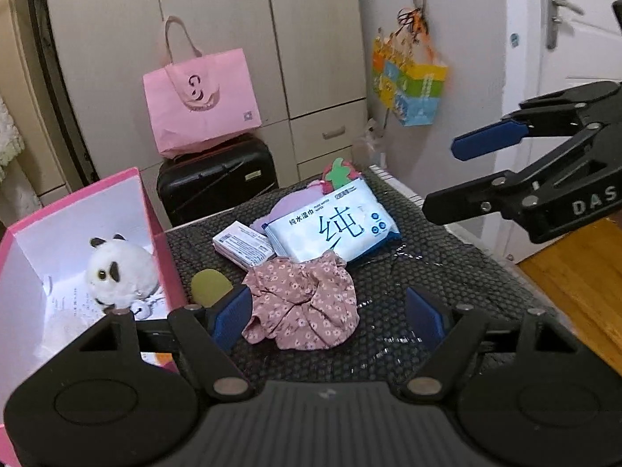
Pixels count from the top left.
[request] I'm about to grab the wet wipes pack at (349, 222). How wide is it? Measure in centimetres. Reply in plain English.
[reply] Measured across, the wet wipes pack at (349, 222) comes to 7.1 cm.
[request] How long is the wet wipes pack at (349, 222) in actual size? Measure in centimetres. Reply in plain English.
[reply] The estimate for the length of the wet wipes pack at (349, 222) is 11.8 cm.
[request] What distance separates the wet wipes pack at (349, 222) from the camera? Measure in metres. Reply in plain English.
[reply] In camera coordinates, the wet wipes pack at (349, 222) has a depth of 0.338 m.
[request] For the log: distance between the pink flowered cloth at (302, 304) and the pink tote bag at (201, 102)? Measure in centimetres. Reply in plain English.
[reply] The straight-line distance between the pink flowered cloth at (302, 304) and the pink tote bag at (201, 102) is 78.7 cm.
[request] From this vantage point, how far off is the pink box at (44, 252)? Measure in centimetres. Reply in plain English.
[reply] From where the picture was taken, the pink box at (44, 252) is about 30.7 cm away.
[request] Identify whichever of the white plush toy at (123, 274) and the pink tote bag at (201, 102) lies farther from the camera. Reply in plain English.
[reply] Comparing how far the white plush toy at (123, 274) and the pink tote bag at (201, 102) are from the camera, the farther is the pink tote bag.
